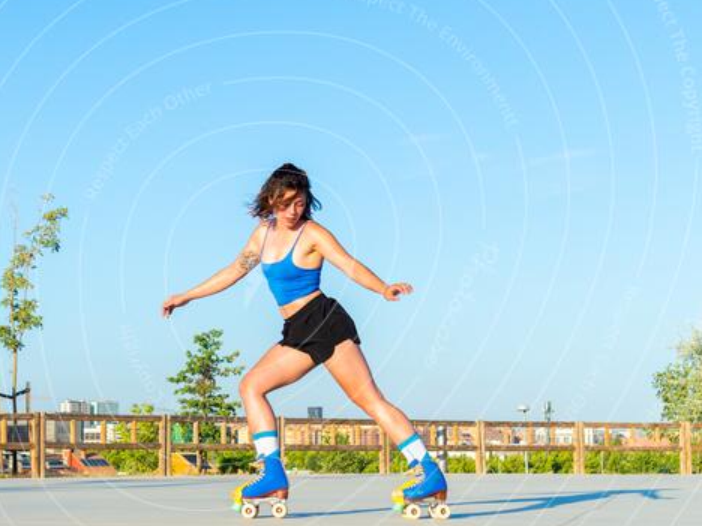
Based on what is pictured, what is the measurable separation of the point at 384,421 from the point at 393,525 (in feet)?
2.59

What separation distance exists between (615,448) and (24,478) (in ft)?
39.4

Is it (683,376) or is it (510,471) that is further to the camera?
(683,376)

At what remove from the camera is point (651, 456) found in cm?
2780

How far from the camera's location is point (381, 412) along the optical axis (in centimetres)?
929

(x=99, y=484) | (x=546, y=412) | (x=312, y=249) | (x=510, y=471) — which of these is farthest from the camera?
(x=546, y=412)

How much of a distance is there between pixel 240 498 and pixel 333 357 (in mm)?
1243

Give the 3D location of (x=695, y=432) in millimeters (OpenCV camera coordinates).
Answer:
(7912, 3913, 31531)

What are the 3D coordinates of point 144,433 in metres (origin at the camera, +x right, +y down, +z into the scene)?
(-4.73, 3.92, 30.58)

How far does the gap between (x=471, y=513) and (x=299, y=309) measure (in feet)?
7.24

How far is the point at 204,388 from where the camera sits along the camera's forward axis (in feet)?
129

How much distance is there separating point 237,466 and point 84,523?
58.2ft

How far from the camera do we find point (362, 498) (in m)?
12.6

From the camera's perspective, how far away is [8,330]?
83.2ft

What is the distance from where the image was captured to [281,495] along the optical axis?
9.53 m

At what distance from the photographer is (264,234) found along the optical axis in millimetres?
9547

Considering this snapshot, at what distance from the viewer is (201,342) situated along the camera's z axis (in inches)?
1547

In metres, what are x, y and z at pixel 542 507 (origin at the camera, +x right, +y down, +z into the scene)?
(1.57, 2.02, 11.17)

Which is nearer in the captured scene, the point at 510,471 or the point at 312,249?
the point at 312,249

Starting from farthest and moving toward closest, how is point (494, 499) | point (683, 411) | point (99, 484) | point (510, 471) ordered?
point (683, 411)
point (510, 471)
point (99, 484)
point (494, 499)

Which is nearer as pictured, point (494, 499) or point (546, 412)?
point (494, 499)

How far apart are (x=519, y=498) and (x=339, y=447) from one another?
1122cm

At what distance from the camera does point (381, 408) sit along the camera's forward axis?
929 centimetres
